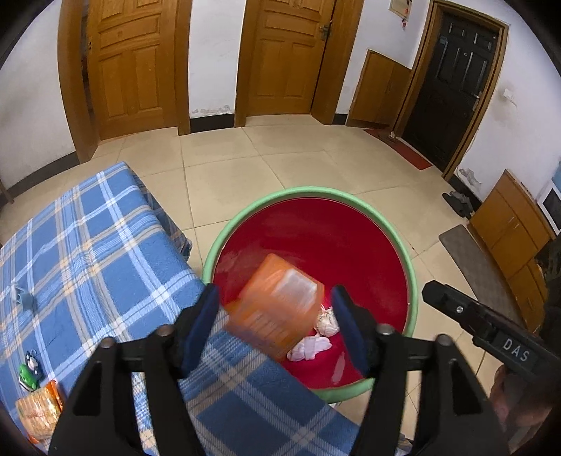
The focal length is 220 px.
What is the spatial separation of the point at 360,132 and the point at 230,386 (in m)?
2.356

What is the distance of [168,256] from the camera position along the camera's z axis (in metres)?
0.174

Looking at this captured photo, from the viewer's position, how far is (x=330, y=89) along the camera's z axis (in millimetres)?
1678

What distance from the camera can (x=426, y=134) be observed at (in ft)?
6.118

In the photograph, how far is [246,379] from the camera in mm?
121

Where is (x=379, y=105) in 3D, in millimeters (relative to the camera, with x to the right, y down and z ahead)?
(1112, -1392, 1879)

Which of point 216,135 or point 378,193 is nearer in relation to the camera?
point 378,193

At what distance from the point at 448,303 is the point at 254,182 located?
1.113 meters

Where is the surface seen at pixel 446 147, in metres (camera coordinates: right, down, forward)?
(1.833, -0.922, 1.674)

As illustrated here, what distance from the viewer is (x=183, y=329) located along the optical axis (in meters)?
0.071

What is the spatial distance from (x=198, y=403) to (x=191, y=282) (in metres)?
0.097

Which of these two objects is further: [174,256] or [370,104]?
[370,104]

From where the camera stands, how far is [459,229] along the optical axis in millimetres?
1177

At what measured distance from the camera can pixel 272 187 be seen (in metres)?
1.134

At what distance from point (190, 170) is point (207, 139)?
0.393 metres

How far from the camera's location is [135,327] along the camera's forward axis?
128 millimetres

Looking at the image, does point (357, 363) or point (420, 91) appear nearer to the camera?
point (357, 363)
